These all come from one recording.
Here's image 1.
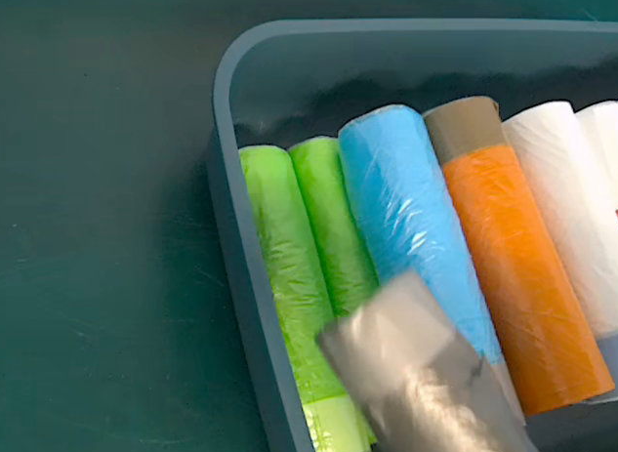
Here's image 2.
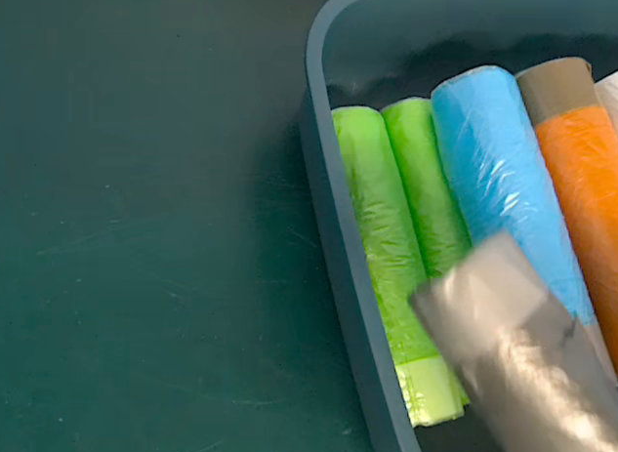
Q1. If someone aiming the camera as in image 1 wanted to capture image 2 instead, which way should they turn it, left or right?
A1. left

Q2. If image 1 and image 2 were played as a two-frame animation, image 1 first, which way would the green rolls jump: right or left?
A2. right

